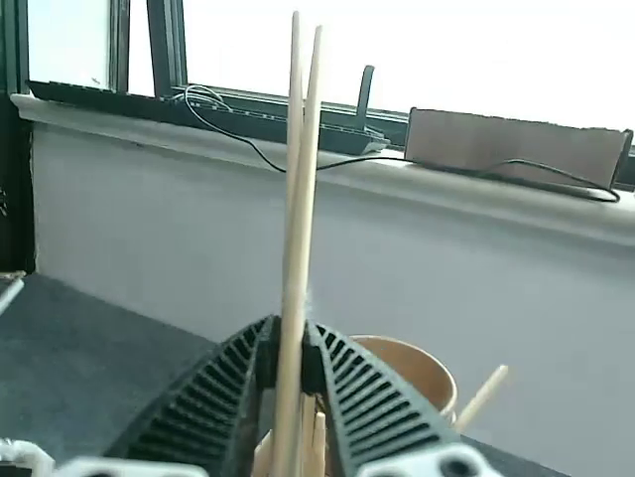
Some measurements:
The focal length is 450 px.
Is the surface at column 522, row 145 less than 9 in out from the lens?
no
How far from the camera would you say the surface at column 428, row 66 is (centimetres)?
60.4 cm
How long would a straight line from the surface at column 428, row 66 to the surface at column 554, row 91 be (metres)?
0.161 m
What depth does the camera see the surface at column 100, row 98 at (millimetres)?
641 mm
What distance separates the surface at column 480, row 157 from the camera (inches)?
16.9 in
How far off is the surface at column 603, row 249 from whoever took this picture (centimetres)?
39.5 cm
